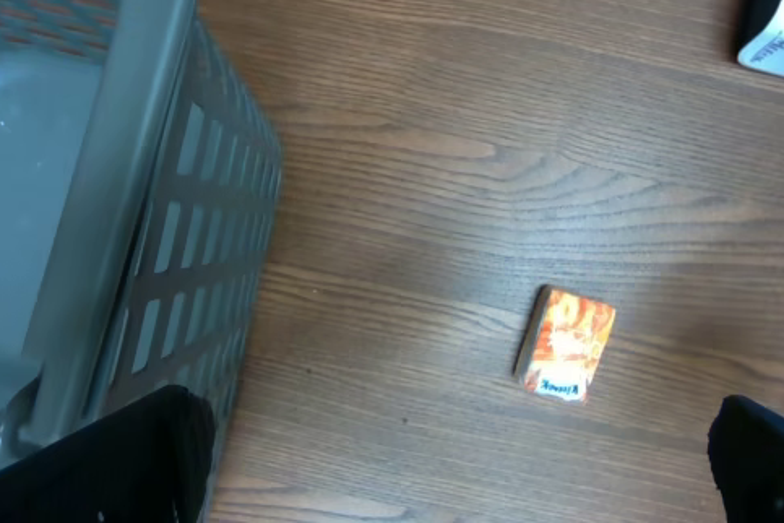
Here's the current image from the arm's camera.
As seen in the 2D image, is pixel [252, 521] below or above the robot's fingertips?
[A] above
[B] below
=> [B]
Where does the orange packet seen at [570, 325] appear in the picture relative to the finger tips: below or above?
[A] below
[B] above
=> [B]
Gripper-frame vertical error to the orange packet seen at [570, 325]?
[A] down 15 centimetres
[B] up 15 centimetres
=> [A]
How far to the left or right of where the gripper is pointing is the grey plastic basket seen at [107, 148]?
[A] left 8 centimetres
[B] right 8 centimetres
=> [A]
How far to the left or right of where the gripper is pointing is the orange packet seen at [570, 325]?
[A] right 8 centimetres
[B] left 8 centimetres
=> [A]
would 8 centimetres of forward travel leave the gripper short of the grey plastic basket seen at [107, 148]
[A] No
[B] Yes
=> [A]
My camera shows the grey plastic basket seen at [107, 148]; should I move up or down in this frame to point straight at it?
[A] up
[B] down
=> [A]
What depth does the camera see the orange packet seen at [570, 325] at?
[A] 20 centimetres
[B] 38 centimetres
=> [B]
